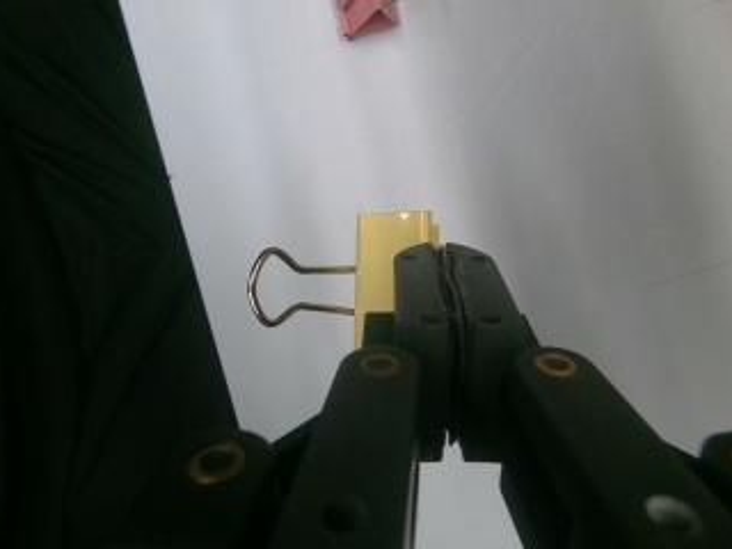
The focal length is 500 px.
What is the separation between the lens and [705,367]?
22.6 centimetres

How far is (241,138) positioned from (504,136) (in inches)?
5.24

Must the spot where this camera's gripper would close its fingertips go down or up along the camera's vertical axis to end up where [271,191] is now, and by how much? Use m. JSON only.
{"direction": "up", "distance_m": 0.049}

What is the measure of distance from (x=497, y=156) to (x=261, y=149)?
0.390 ft

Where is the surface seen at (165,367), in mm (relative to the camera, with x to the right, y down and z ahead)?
(-135, 63, 346)

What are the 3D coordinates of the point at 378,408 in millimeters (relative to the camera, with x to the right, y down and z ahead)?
(2, 18, 65)

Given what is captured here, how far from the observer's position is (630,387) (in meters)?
0.23

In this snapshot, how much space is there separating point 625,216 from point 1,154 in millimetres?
369

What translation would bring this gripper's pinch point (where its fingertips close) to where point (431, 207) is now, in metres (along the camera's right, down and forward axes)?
(0.016, -0.040, 0.134)

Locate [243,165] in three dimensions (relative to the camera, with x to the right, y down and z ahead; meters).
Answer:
(-0.062, -0.056, 0.259)

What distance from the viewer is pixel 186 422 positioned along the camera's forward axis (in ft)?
1.13

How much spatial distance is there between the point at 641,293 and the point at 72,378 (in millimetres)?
341

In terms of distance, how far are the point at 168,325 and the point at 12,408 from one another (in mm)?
96

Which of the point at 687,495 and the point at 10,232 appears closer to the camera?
the point at 687,495

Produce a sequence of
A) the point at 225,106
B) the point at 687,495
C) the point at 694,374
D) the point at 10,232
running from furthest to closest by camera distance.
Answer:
the point at 10,232, the point at 225,106, the point at 694,374, the point at 687,495

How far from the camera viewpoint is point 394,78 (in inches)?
9.77

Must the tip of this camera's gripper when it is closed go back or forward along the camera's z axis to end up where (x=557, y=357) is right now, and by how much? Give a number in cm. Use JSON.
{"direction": "back", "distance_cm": 3.7}

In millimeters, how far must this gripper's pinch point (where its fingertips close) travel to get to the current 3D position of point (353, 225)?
145

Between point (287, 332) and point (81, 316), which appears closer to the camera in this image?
point (287, 332)

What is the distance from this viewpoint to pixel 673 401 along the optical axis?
0.749ft

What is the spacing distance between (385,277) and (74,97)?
0.31 metres

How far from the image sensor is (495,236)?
0.24 meters

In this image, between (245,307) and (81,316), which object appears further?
(81,316)

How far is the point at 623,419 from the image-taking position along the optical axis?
61 mm

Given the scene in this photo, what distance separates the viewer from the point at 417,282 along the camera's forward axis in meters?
0.10

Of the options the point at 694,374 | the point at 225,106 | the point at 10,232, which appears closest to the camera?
the point at 694,374

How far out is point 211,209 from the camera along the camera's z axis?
0.26m
